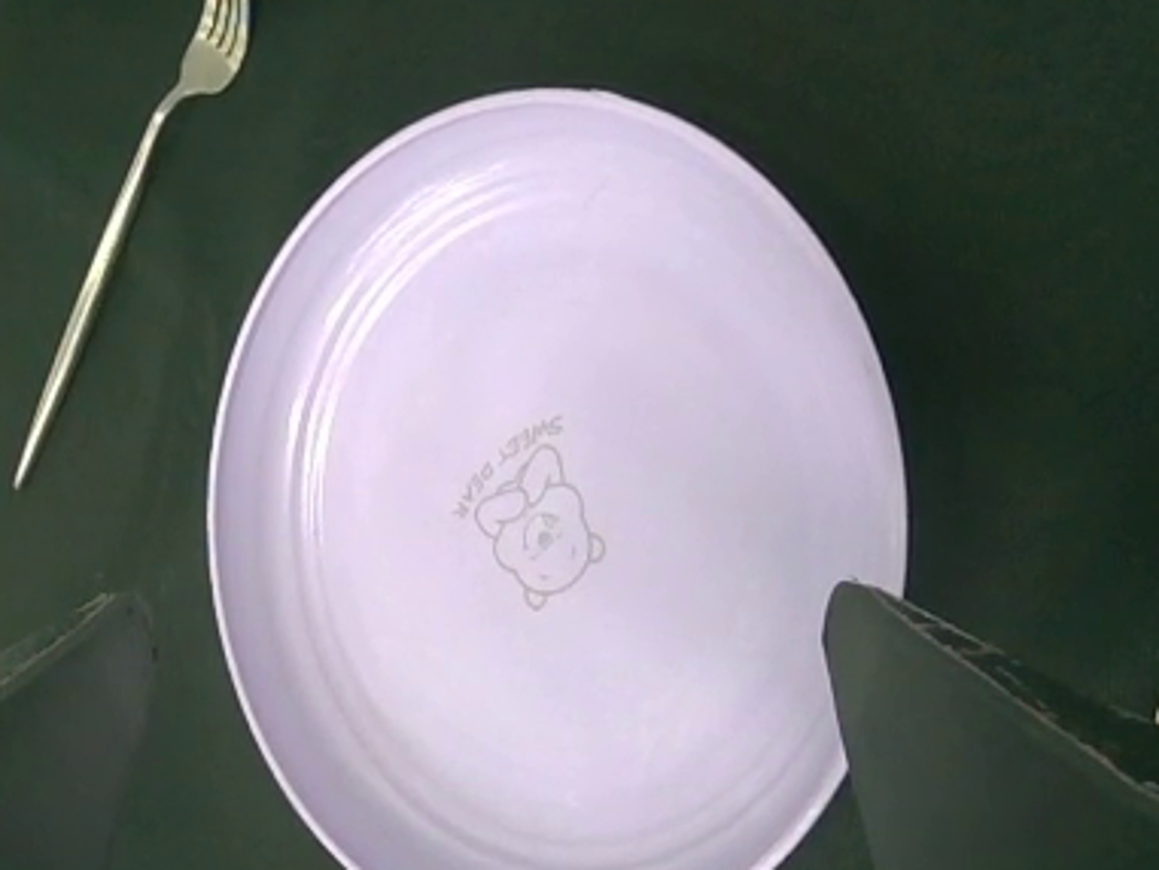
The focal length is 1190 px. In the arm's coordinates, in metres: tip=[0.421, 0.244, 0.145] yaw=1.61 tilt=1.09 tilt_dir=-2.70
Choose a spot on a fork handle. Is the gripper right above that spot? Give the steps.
Fork handle: pixel (83, 314)
Going straight down, the gripper lands at: (847, 600)
Offset right in the image: about -0.274 m
Offset up in the image: about 0.098 m
Image right, in the arm's axes = (cos(yaw), sin(yaw)) = (cos(1.61), sin(1.61)) = (-0.039, 0.999)
Image up, in the arm's axes = (-sin(yaw), cos(yaw)) = (-0.999, -0.039)
Move = offset right * image right + offset up * image up = -0.274 * (-0.039, 0.999) + 0.098 * (-0.999, -0.039) = (-0.087, -0.278) m
Target = tip + move = (0.421, 0.244) + (-0.087, -0.278) = (0.334, -0.034) m
Length of the move = sqrt((-0.087)^2 + (-0.278)^2) = 0.291 m
Lined up (within 0.02 m)? 0.291 >= 0.02, so no
